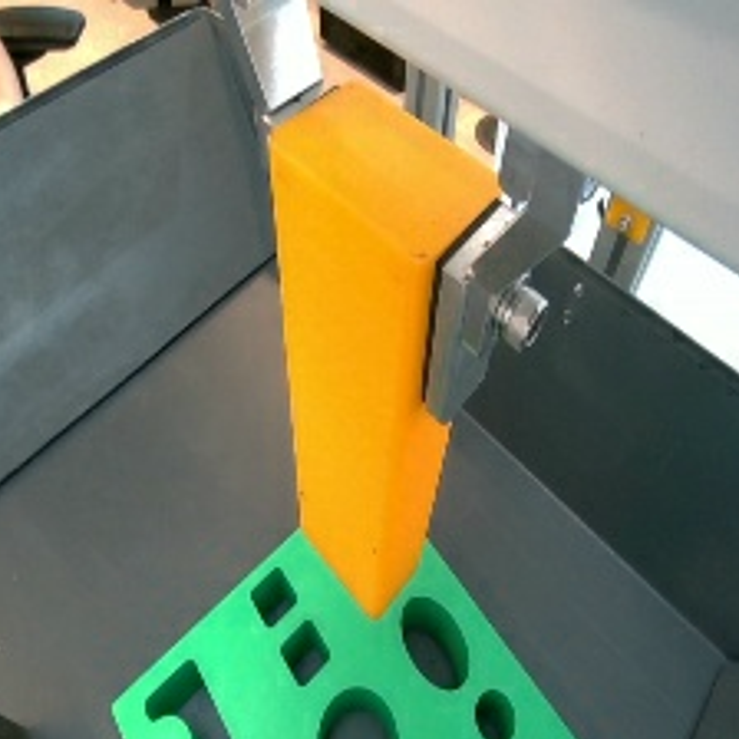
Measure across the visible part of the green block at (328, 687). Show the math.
Real span ≈ 27.3 cm
Edges: (130, 687), (536, 687)
Span in pixels = 536 − 130 = 406 px
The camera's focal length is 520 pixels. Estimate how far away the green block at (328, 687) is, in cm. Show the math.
Distance = focal length × real span ÷ span in pixels = 520 × 27.3 ÷ 406 = 35.0 cm
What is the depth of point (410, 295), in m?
0.110
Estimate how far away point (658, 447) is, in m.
0.376
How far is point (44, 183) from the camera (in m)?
0.486
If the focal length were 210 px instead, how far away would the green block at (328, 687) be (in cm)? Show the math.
Distance = focal length × real span ÷ span in pixels = 210 × 27.3 ÷ 406 = 14.1 cm
